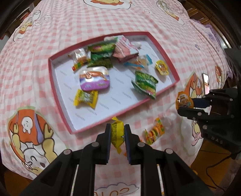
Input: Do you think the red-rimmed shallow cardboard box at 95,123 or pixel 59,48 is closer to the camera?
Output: the red-rimmed shallow cardboard box at 95,123
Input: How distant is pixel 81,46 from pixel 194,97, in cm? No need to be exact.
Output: about 37 centimetres
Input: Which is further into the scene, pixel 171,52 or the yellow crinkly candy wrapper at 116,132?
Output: pixel 171,52
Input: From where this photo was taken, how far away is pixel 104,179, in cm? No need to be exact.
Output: about 16 centimetres
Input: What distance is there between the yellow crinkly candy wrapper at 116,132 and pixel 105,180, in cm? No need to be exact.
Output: about 16 centimetres
